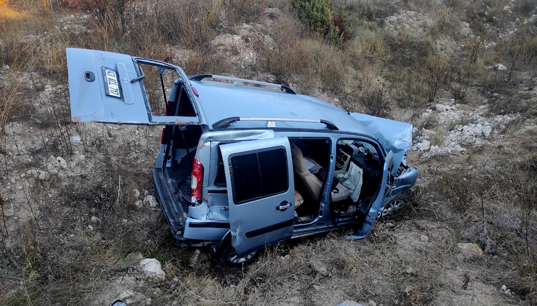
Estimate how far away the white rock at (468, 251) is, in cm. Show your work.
Edge pixels: (459, 250), (482, 250)
Physical size ≈ 28.3 cm
Size in pixels = 482 - 459 = 23 px
Focal length ≈ 340 px
Distance from the camera = focal length × physical size / size in pixels = 340 × 28.3 / 23 = 418.3 cm
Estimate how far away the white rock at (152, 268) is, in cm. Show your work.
Edge pixels: (140, 261), (164, 279)
Physical size ≈ 31.4 cm
Size in pixels = √((164 - 140)² + (279 - 261)²) = 30 px
Distance from the camera = focal length × physical size / size in pixels = 340 × 31.4 / 30 = 355.9 cm
